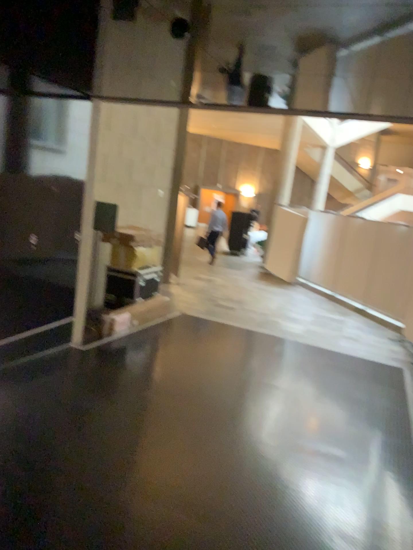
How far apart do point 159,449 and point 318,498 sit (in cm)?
117

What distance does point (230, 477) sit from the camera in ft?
10.5

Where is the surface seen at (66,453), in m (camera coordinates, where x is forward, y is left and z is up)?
(3.18, 0.97, -1.24)

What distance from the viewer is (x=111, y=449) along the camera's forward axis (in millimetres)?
3307

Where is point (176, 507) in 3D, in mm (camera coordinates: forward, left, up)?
(2791, 188, -1417)

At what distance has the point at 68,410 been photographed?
3.83 metres

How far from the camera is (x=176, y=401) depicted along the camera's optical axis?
4.27m

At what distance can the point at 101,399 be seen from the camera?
13.4 feet

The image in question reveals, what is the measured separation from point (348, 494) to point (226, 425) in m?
1.16

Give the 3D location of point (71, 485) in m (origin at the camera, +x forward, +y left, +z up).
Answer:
(2.83, 0.84, -1.31)

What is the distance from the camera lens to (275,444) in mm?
3740

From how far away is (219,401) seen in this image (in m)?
4.41

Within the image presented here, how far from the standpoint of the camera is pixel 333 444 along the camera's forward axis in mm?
3850

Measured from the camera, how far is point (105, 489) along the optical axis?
9.32 ft
